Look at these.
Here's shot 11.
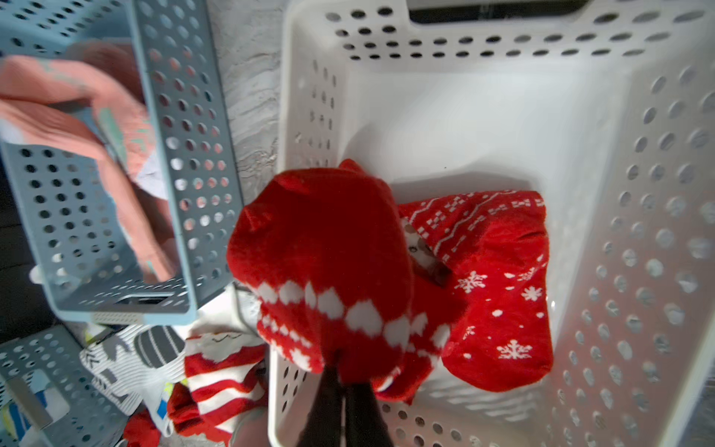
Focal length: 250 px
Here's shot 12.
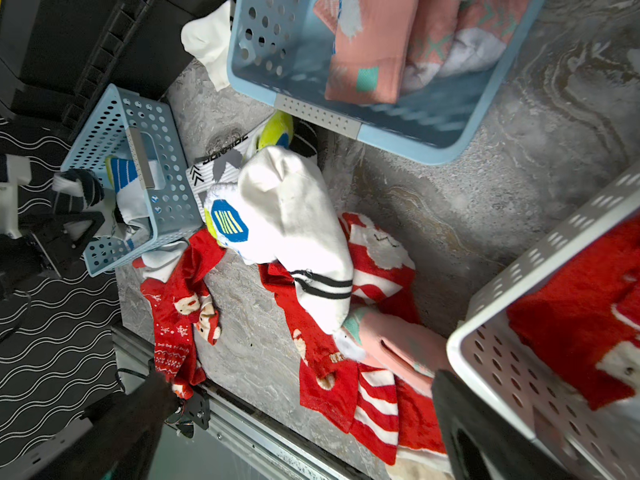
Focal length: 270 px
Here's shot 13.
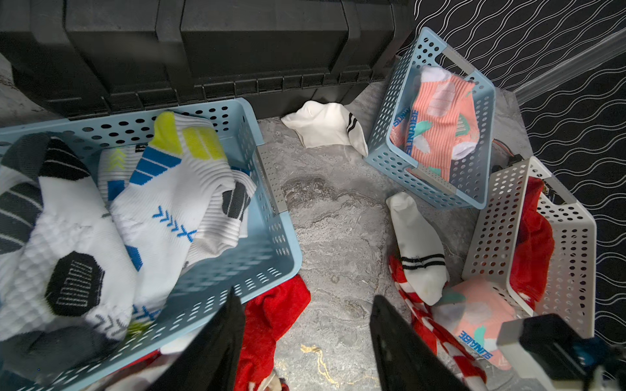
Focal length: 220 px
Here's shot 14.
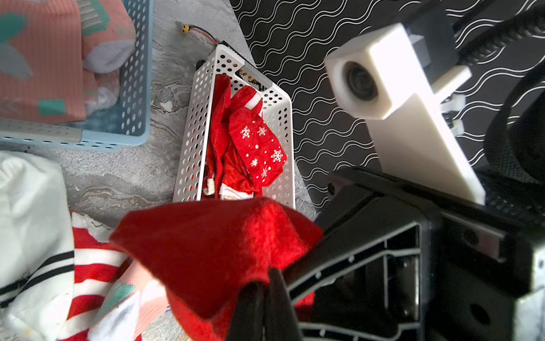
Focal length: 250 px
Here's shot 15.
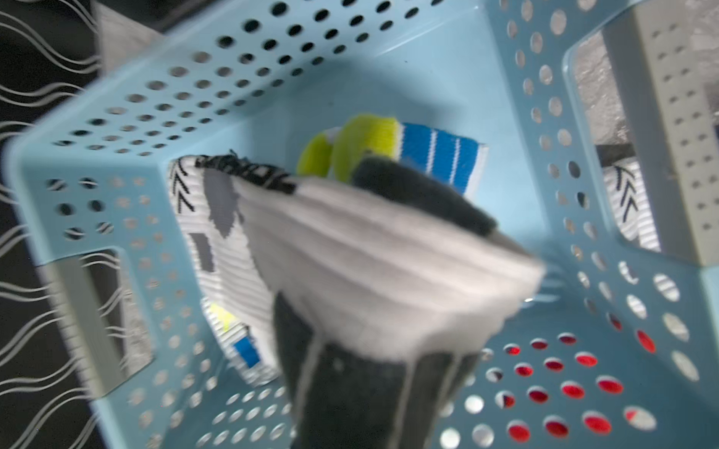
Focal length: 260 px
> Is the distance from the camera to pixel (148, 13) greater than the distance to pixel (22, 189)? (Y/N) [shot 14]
Y
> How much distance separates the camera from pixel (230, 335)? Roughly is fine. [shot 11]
About 11 inches.
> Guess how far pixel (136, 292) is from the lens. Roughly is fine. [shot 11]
Roughly 11 inches.
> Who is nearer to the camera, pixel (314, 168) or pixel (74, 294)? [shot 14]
Should be pixel (74, 294).
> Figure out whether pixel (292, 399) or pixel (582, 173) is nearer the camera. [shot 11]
Pixel (582, 173) is the nearer one.
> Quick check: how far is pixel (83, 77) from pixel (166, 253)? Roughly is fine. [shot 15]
My estimate is 9 inches.
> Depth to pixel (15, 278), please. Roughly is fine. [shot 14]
Estimated at 9 inches.
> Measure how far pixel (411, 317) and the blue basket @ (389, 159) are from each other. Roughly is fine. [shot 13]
~10 inches
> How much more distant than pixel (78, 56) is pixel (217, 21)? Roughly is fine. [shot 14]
By about 11 inches.
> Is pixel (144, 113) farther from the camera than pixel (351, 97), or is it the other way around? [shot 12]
Probably pixel (144, 113).
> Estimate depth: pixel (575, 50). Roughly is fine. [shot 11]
The depth is 6 inches.
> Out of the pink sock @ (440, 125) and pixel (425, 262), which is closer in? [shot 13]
Pixel (425, 262) is in front.
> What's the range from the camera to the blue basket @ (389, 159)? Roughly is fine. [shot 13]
Somewhere near 14 inches.
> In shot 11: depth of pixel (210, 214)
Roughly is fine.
It's about 9 inches away.
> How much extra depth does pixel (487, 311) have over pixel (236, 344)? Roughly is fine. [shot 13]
About 9 inches further away.
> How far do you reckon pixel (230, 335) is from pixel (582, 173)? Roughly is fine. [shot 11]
Approximately 13 inches.
